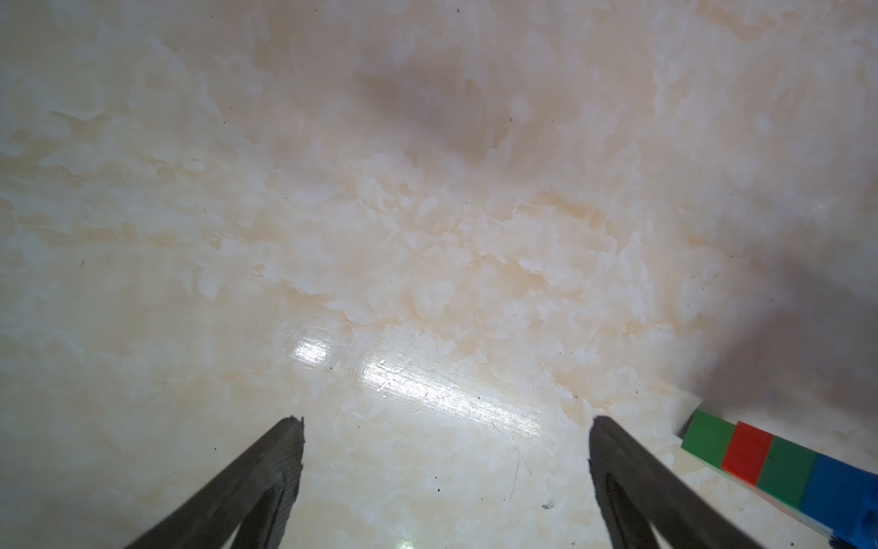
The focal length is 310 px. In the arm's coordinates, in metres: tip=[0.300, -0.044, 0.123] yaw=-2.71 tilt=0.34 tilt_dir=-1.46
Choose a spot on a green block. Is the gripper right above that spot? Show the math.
Green block: pixel (778, 461)
Where the gripper would land: (422, 320)
Error right in the picture ≈ 0.205 m
Error up in the picture ≈ -0.069 m
Picture right, in the arm's axes = (cos(yaw), sin(yaw)) = (cos(-2.71), sin(-2.71)) = (-0.908, -0.418)
Picture up, in the arm's axes = (-sin(yaw), cos(yaw)) = (0.418, -0.908)
Move = error right × picture right + error up × picture up = 0.205 × (-0.908, -0.418) + (-0.069) × (0.418, -0.908) = (-0.215, -0.023) m
Goal = tip + move = (0.300, -0.044) + (-0.215, -0.023) = (0.085, -0.067) m
Length of the move = √((-0.215)² + (-0.023)²) = 0.216 m
Lined up (within 0.02 m)? 0.216 ≥ 0.02, so no
